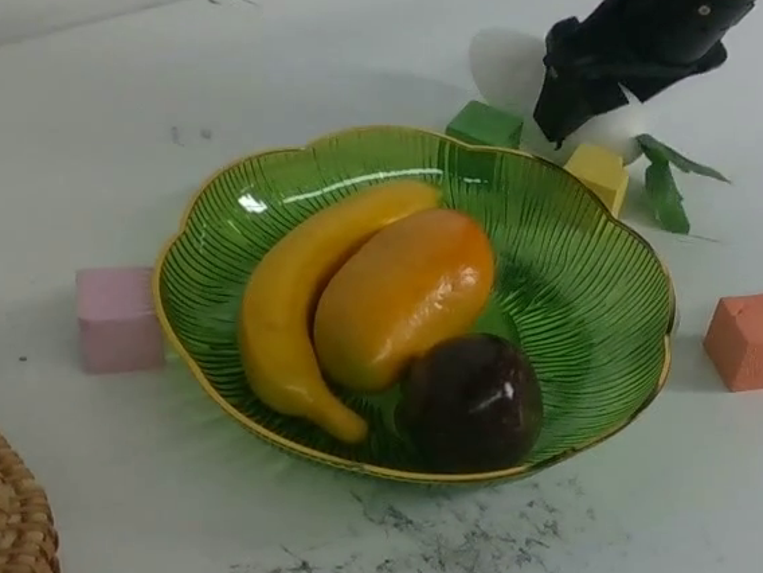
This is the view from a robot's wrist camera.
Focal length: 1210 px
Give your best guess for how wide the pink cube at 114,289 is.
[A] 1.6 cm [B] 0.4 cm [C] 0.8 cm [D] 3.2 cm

[D] 3.2 cm

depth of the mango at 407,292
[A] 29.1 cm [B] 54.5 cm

[B] 54.5 cm

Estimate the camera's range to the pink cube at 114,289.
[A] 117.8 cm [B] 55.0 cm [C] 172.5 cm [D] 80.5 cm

[B] 55.0 cm

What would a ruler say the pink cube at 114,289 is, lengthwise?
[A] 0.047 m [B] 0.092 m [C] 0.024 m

[A] 0.047 m

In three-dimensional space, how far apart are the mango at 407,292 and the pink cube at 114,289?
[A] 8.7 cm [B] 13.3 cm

[B] 13.3 cm

